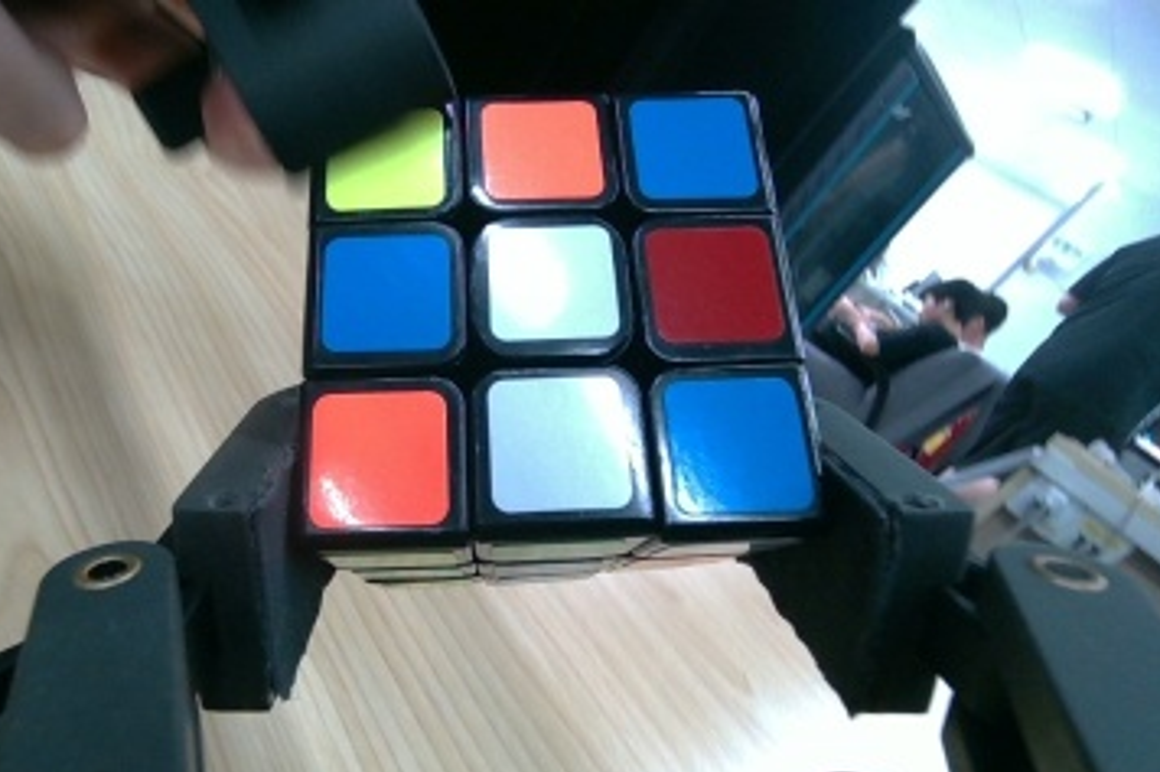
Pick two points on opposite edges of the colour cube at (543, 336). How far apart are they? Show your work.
Actual span ≈ 5.6 cm
Edge pixels: (308, 344), (797, 329)
Span in the image = √((797 − 308)² + (344 − 329)²) = 489 px
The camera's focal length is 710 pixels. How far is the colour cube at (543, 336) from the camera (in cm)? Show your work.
Distance = focal length × actual span ÷ span in the image = 710 × 5.6 ÷ 489 = 8.1 cm
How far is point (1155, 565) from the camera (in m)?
1.166
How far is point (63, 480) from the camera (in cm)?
17.4
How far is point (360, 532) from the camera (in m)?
0.073
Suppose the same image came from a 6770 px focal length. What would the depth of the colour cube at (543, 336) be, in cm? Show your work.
Distance = focal length × actual span ÷ span in the image = 6770 × 5.6 ÷ 489 = 77.5 cm
